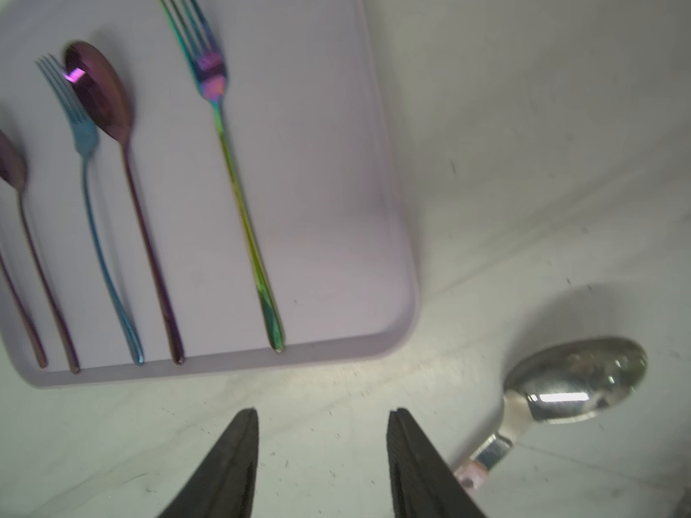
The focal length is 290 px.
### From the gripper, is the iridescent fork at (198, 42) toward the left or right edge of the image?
left

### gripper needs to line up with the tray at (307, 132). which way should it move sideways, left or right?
left

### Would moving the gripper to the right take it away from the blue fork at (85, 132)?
yep

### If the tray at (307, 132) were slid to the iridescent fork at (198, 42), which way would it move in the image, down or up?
up

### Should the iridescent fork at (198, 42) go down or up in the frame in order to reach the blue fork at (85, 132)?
down

